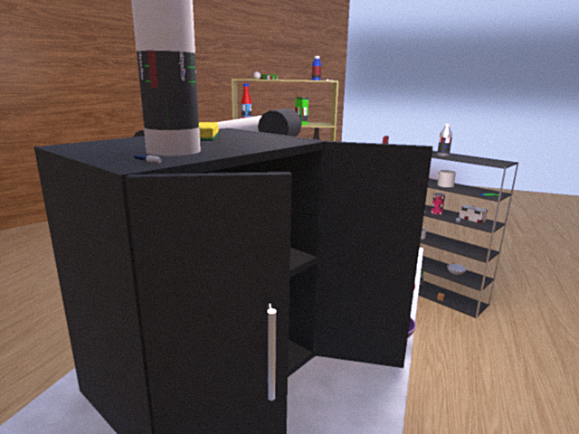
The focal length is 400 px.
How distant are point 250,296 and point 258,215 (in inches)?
4.83

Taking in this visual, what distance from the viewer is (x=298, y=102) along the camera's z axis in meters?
2.427

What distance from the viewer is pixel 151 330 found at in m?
0.576

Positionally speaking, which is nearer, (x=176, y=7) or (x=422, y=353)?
(x=176, y=7)

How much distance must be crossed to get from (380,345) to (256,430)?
388mm

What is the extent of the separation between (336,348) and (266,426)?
0.340 metres

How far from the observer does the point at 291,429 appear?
0.782 m

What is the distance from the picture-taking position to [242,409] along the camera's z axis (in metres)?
0.645

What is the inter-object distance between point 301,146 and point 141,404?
520mm

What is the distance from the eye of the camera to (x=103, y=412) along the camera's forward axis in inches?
31.06

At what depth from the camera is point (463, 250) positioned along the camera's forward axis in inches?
92.49

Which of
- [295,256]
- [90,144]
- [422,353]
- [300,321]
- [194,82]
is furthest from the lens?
[422,353]

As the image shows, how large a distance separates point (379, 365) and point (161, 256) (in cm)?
64.4

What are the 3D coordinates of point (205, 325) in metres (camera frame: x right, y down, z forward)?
(-0.121, 0.157, 0.586)

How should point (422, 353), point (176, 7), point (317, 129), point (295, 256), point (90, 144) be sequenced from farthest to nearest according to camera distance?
point (317, 129) → point (422, 353) → point (295, 256) → point (90, 144) → point (176, 7)

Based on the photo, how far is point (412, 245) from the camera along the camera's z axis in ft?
2.788

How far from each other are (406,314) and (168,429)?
0.538 metres

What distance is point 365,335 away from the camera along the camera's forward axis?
37.02 inches

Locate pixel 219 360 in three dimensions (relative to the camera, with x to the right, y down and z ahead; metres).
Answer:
(-0.106, 0.216, 0.609)

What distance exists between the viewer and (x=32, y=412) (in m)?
0.808

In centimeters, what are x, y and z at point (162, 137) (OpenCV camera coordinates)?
(-19.9, -12.4, 63.2)

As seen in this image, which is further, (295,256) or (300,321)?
(300,321)
